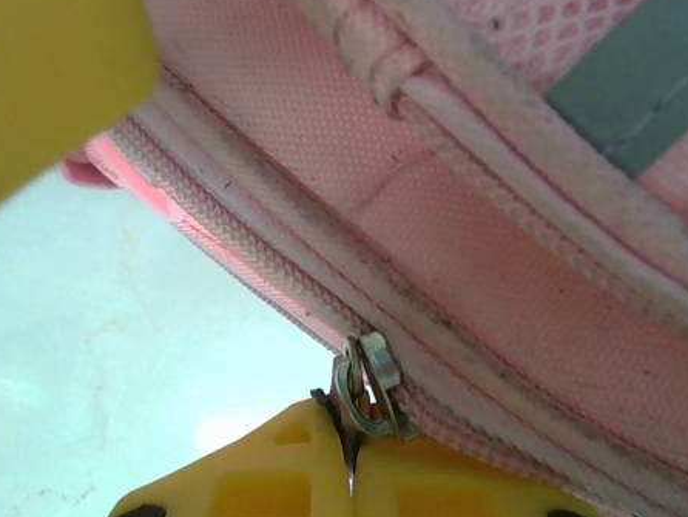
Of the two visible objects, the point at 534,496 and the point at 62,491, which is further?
the point at 62,491

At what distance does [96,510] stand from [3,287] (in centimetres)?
8.4

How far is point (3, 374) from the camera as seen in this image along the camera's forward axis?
0.711 ft

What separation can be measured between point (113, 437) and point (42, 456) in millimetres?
29

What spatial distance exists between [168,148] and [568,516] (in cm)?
6.2

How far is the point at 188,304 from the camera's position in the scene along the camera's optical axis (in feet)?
0.663

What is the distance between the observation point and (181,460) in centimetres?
20.7

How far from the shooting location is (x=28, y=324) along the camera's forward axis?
21.4 centimetres

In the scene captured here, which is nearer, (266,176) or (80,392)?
(266,176)

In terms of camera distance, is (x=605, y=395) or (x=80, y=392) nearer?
(x=605, y=395)

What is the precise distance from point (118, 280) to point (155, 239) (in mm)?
19

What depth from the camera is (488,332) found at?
0.072m

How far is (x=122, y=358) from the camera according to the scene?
0.208 meters

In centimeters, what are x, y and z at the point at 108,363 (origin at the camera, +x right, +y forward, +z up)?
(-8.0, 20.9, -3.6)

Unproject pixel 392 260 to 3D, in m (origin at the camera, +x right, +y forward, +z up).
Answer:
(0.006, 0.074, 0.000)

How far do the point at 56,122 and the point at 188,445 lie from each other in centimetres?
18.5

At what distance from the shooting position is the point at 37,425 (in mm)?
216

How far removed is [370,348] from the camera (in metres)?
0.076

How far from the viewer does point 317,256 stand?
0.076m

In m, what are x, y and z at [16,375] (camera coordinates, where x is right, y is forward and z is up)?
(-0.116, 0.216, -0.041)
